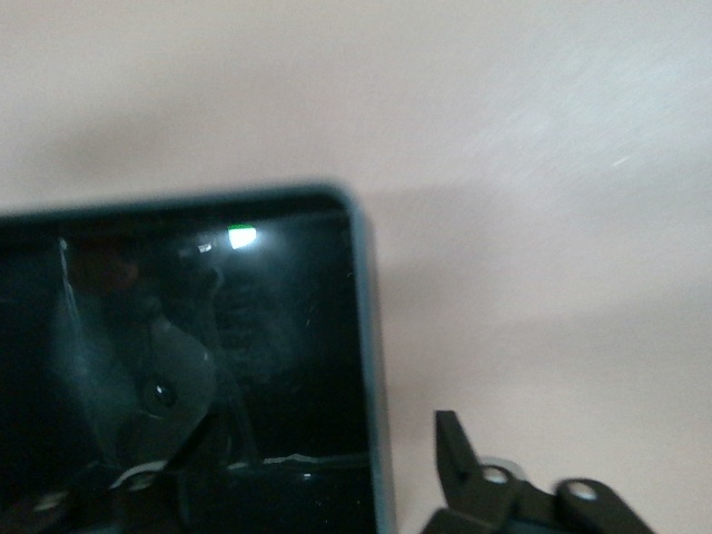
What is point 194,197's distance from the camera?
255 millimetres

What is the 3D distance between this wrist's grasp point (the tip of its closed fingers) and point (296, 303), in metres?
0.083

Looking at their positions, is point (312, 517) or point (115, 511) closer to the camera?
point (115, 511)

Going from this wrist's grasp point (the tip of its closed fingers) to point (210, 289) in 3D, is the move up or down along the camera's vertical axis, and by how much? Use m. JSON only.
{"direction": "up", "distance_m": 0.048}

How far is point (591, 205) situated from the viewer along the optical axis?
227 millimetres

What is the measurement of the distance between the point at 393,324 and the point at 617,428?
0.456 ft

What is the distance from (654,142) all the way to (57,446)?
0.368m

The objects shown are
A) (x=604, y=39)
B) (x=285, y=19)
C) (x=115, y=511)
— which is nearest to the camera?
(x=115, y=511)

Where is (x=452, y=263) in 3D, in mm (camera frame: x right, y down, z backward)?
(53, -3, -243)

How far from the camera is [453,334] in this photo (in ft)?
0.815

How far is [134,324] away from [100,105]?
13.4cm

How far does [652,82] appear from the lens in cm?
21.5

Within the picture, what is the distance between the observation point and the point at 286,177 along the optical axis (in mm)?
252

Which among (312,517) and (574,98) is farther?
(312,517)

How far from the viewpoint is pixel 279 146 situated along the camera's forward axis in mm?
251

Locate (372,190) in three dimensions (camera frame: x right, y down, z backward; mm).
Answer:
(8, -44, -245)

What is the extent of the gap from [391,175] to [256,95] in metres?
0.092

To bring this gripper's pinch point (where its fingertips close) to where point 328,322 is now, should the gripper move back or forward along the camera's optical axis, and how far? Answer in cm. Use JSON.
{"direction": "forward", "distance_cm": 6.9}

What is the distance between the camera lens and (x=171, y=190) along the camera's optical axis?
26.0 cm

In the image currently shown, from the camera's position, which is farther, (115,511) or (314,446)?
(314,446)

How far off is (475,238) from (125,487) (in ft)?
0.640

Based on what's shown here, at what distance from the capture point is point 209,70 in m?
0.252

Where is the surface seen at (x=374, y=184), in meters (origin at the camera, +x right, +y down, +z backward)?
(0.009, -0.048, -0.245)

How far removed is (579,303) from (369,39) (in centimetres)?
18.5

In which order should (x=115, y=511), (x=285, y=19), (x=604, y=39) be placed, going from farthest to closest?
(x=285, y=19)
(x=604, y=39)
(x=115, y=511)

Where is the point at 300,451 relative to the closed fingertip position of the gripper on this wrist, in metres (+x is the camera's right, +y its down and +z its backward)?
(-0.023, 0.046, -0.084)

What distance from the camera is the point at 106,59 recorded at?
25.3 cm
